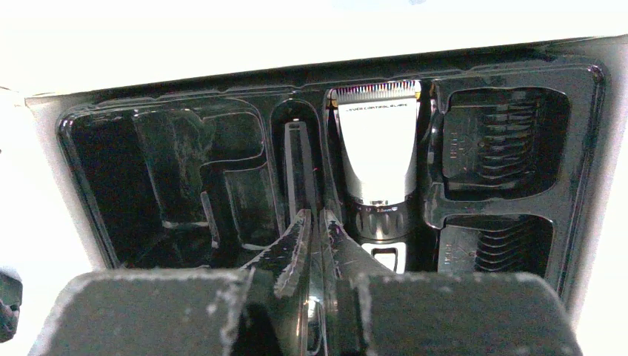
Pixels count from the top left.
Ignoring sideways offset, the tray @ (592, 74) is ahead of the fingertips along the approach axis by 3 cm.
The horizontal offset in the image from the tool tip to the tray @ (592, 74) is 11 cm to the right.
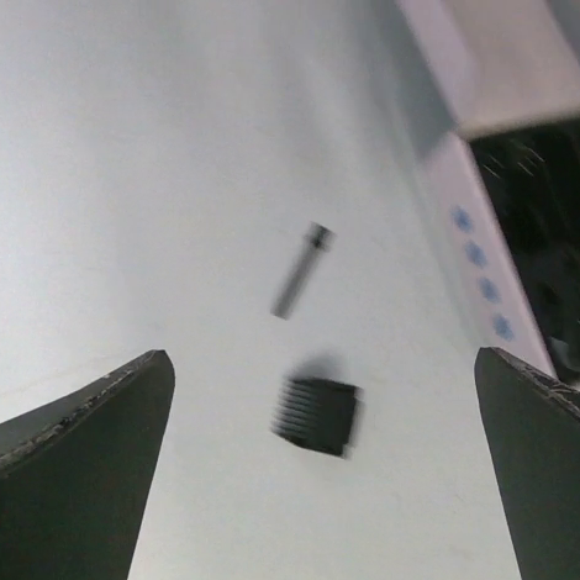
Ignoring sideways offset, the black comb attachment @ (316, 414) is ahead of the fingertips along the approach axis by 9 cm.
